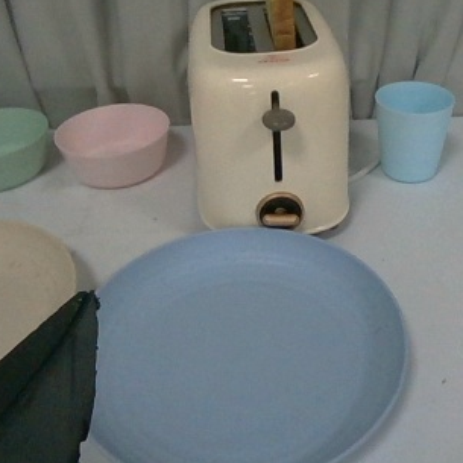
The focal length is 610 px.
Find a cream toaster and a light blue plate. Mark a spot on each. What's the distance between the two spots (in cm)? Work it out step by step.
Cream toaster: at (272, 110), depth: about 45.8 cm
Light blue plate: at (255, 345), depth: about 43.0 cm
Gap across the image: about 17.0 cm
Depth gap = 45.8 - 43.0 = 2.8 cm
Straight-line distance = sqrt(gap across the image^2 + depth gap^2) = sqrt(17.0^2 + 2.8^2) = 17.2 cm
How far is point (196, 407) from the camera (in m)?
0.387
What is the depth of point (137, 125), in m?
0.688
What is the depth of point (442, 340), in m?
0.433
